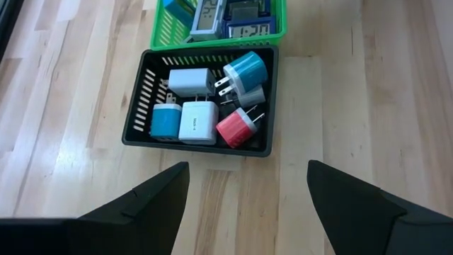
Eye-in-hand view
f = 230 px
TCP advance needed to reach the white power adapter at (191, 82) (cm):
16.3
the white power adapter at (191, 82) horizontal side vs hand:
left
